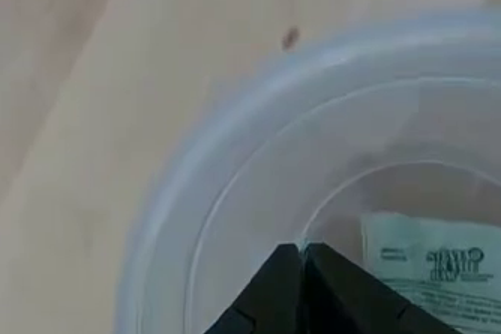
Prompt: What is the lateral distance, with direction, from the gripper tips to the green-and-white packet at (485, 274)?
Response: For the green-and-white packet at (485, 274): 42 mm right.

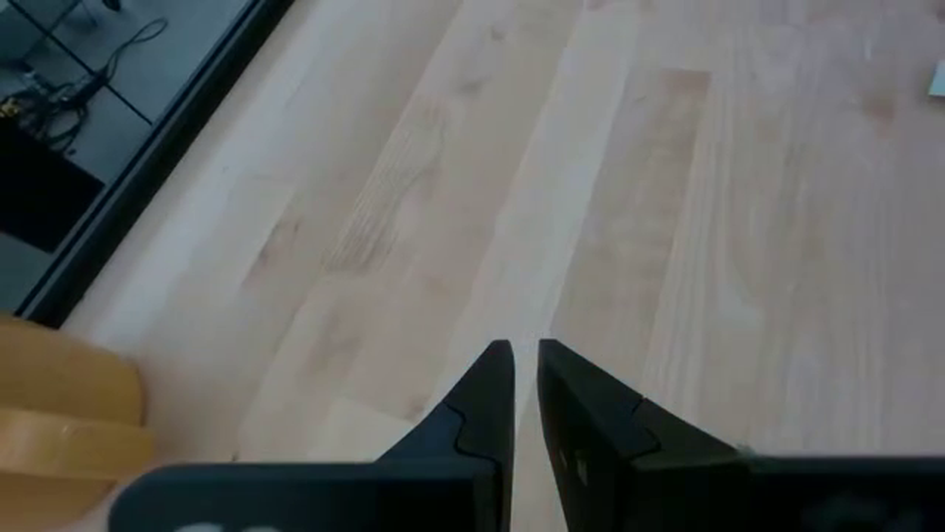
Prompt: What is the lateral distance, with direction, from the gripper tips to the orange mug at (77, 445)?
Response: For the orange mug at (77, 445): 170 mm left.

